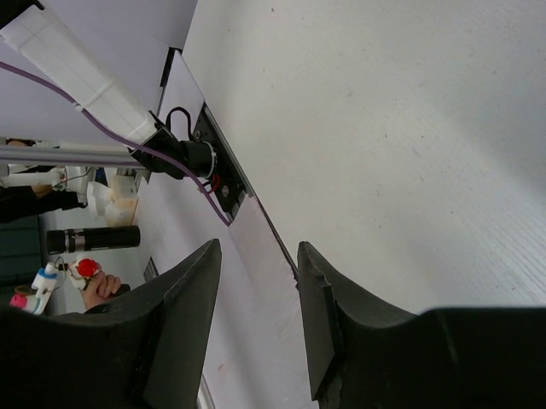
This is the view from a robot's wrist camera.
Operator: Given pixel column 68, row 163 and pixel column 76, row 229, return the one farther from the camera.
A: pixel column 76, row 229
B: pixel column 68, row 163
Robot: A
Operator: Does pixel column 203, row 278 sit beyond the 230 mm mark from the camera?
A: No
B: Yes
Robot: A
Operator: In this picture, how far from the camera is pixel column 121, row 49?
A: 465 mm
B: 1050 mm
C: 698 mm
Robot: C
